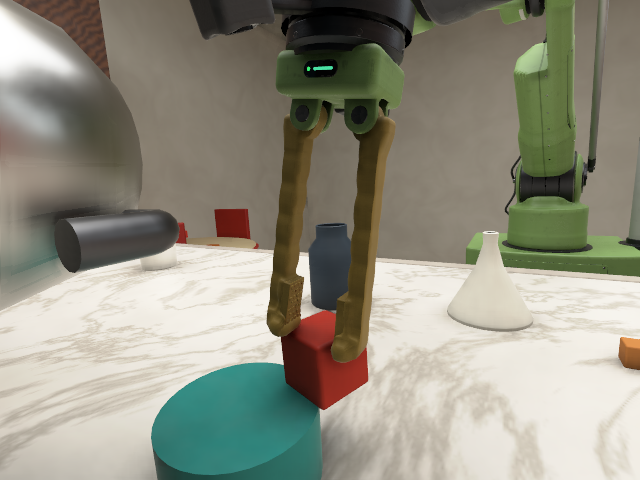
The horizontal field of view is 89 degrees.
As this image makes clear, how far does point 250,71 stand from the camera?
4150 millimetres

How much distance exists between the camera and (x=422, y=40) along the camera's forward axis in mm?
4119

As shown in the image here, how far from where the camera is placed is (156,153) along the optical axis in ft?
10.222

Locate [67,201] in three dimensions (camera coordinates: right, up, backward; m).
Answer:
(-0.100, 0.015, -0.129)

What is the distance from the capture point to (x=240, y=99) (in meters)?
4.021

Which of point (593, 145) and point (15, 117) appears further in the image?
point (593, 145)

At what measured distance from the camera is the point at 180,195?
11.013 ft

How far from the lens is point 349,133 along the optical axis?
15.852ft

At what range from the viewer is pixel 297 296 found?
22.2 centimetres

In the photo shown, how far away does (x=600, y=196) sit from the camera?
3489 millimetres

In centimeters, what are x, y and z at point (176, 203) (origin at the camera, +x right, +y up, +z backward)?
(-146.9, 37.4, -332.1)

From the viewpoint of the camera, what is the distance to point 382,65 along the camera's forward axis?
152 mm

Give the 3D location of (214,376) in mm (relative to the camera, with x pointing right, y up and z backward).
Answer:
(-85, -110, -261)

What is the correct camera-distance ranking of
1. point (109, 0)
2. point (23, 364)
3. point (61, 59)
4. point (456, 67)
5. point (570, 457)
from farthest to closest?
point (456, 67) > point (109, 0) > point (23, 364) > point (570, 457) > point (61, 59)

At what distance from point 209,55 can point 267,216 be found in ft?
6.635

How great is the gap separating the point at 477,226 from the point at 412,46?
8.095 feet

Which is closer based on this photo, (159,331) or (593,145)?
(159,331)

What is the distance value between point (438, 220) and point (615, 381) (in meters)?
4.309

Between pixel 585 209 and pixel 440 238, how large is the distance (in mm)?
3748

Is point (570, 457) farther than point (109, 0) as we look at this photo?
No

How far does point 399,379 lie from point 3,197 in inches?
12.85

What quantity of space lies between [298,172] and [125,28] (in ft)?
11.829

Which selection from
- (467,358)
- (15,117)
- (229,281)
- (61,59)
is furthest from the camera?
(229,281)
